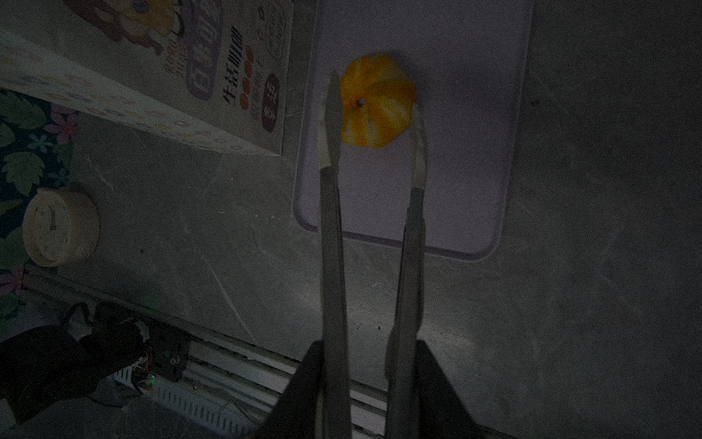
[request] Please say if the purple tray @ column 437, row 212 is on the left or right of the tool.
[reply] right
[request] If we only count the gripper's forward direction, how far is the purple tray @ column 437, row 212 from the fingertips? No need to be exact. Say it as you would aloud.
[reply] two hundred twelve millimetres
